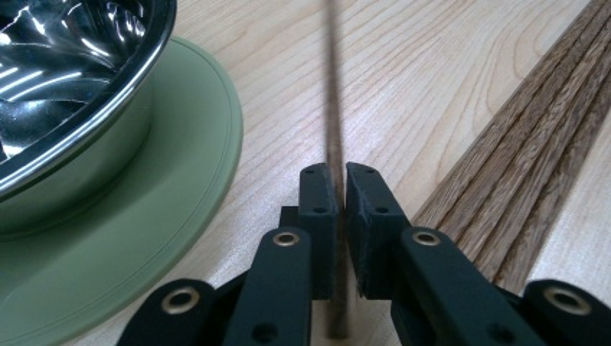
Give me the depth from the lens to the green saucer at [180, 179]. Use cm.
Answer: 11.9 cm
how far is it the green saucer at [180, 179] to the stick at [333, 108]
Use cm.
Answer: 7.1 cm
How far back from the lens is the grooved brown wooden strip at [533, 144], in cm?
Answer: 12.3 cm
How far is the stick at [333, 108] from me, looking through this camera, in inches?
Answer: 5.5 in
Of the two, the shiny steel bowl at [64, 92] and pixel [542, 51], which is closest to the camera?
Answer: The shiny steel bowl at [64, 92]
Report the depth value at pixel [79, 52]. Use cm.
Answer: 12.8 cm
